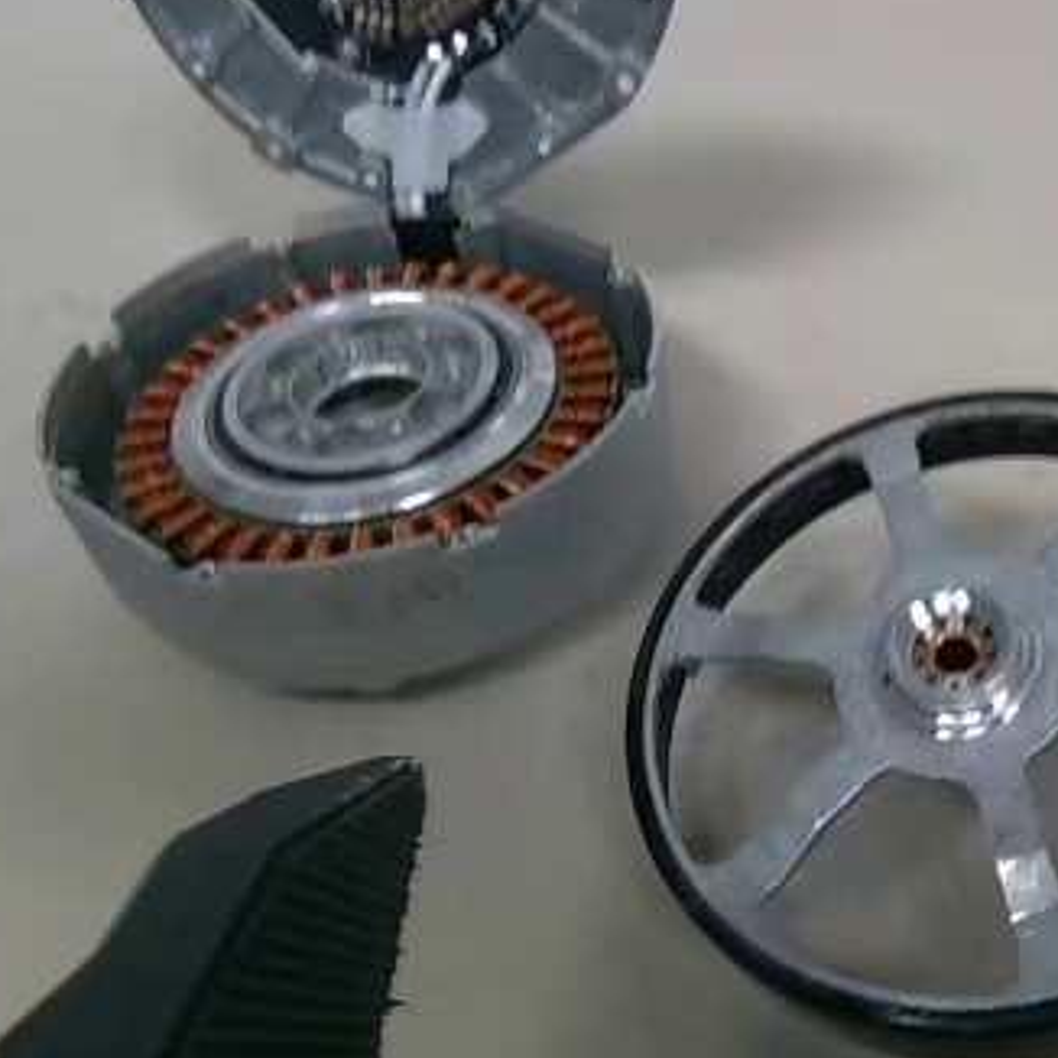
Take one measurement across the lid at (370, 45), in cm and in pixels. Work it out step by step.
Real size ≈ 8.2 cm
Edges: (163, 45), (657, 45)
Size in pixels = 657 - 163 = 494 px
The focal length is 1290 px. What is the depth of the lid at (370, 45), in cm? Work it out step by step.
Distance = focal length · real size / size in pixels = 1290 · 8.2 / 494 = 21.4 cm
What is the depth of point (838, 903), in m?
0.159
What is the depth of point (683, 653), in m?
0.164
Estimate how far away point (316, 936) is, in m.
0.080
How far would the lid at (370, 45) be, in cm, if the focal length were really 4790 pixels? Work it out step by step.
Distance = focal length · real size / size in pixels = 4790 · 8.2 / 494 = 79.5 cm
